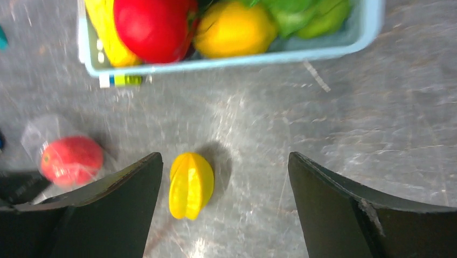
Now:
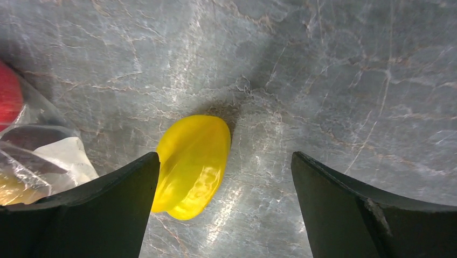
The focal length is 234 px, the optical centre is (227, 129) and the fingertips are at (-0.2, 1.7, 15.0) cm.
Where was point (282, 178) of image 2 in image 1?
[249, 194]
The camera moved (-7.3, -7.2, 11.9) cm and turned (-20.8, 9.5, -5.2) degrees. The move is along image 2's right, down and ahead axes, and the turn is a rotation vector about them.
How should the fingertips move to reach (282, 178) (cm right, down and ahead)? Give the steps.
Same point in image 1: (249, 194)
Lens distortion: small
With the camera's turn undone = (249, 194) rotated by (20.8, -9.5, 5.2) degrees = (208, 107)
Parallax in x = 208 - 282 = -74 px
Pixels from centre = 208 - 227 = -19 px
Depth = (focal length × move right - pixels from centre × move ahead) / parallax = (234 × (-7.3) - (-19) × 11.9) / (-74) = (-1708.2 - (-226.1)) / (-74) = -1482.1 / (-74) = 20.0 cm
Right of the camera = (x - centre x) × depth / focal length = (282 - 227) × 20.0 / 234 = 4.7 cm
Down from the camera = (y - centre y) × depth / focal length = (178 - 129) × 20.0 / 234 = 4.2 cm
From the fingertips = (right, down, depth) - fingertips = (4.7, 4.2, 20.0) - (-0.2, 1.7, 15.0) = (4.9, 2.5, 5.0) cm
Would the fingertips close on that exact spot? no
